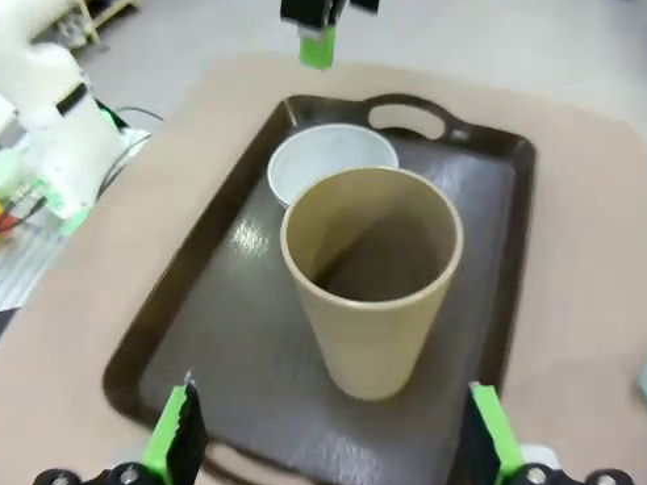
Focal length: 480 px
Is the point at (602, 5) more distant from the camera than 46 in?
yes
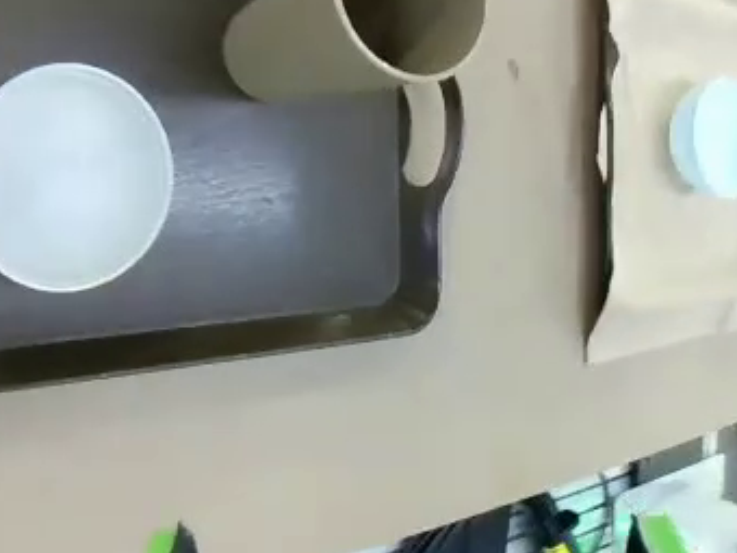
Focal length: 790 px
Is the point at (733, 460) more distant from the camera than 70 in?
yes
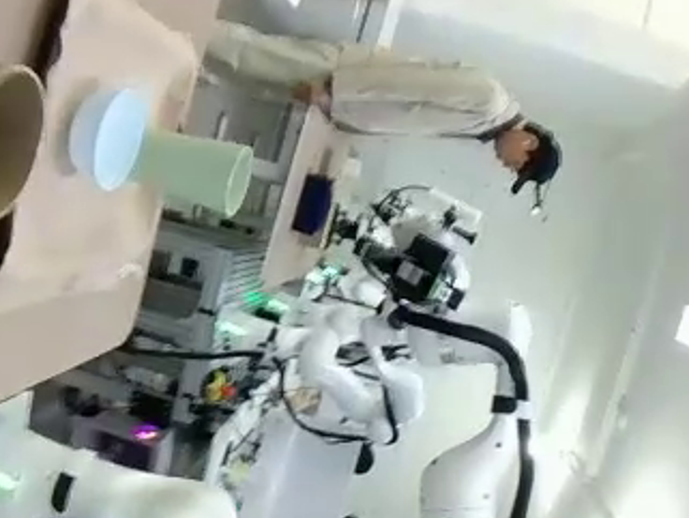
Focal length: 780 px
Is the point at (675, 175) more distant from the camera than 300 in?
no
